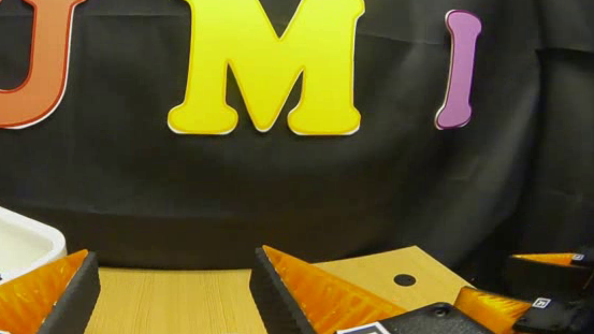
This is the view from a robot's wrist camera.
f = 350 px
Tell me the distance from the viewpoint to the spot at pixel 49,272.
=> Looking through the camera, the spot at pixel 49,272 is about 103 mm away.
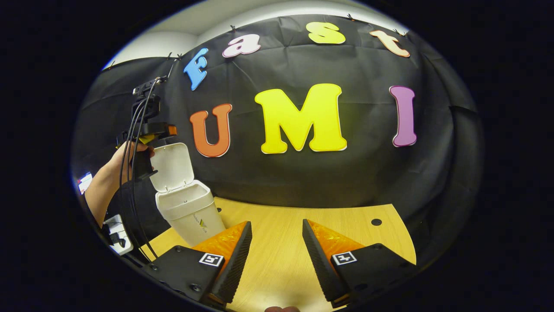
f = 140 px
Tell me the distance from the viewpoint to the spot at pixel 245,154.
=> Looking through the camera, the spot at pixel 245,154 is about 655 mm away.
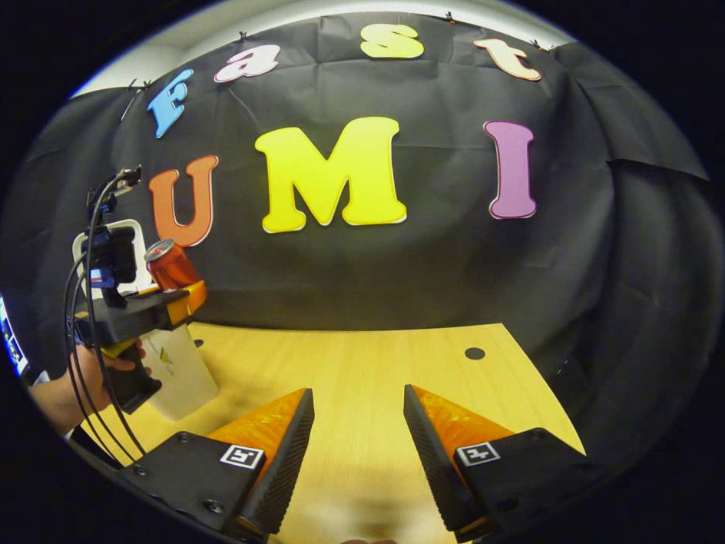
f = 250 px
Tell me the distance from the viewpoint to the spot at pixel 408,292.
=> Looking through the camera, the spot at pixel 408,292 is about 654 mm away.
